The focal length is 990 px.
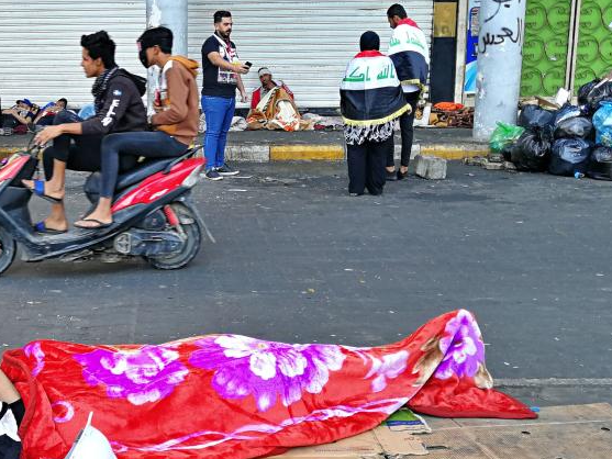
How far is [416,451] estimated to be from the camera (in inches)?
156

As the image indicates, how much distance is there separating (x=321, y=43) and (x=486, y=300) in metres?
9.88

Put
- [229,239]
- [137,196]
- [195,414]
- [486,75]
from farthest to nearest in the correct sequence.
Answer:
[486,75] → [229,239] → [137,196] → [195,414]

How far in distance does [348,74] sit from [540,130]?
326 cm

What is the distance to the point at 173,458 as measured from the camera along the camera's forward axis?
3.78 meters

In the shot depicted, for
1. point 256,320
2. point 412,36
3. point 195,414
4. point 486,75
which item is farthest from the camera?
point 486,75

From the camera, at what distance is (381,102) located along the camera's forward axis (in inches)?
394

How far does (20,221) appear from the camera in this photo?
690 centimetres

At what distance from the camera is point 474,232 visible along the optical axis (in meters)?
8.72

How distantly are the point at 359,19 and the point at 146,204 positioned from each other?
9.39m

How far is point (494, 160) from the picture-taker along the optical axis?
1270cm

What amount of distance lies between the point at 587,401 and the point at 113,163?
12.3ft

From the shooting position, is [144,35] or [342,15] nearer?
[144,35]

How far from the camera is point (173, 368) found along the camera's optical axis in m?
4.01

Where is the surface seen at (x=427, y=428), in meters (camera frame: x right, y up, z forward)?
(0.51, -0.83, 4.18)

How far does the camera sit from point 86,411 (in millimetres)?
3771

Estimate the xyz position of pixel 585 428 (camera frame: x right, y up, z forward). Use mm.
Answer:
(1165, -837, 4254)

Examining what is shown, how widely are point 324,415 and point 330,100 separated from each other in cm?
1220

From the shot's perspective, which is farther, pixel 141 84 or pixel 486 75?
pixel 486 75

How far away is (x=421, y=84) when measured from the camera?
36.9 ft

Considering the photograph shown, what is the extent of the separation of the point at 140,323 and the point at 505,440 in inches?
98.3

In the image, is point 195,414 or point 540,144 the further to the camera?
point 540,144

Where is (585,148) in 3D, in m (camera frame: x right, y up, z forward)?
(3.21, 0.93, 11.80)
